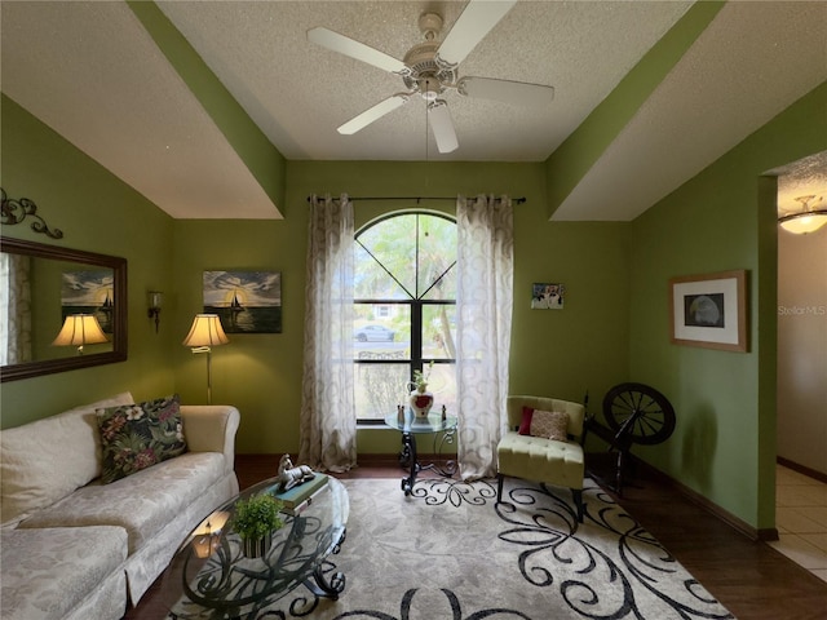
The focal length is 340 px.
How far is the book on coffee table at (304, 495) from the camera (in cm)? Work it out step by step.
Edges: (275, 498), (328, 476)
Actual size ~ 32.6 cm
Size in the image = sqrt((328 - 275)**2 + (498 - 476)**2) = 57 px
Distance from the camera = focal length * actual size / size in the image = 340 * 32.6 / 57 = 194.5 cm
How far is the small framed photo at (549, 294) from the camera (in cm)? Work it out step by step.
Edges: (531, 296), (564, 296)
Actual size ~ 33.1 cm
Size in the image = 564 - 531 = 33 px
Distance from the camera = focal length * actual size / size in the image = 340 * 33.1 / 33 = 341.0 cm
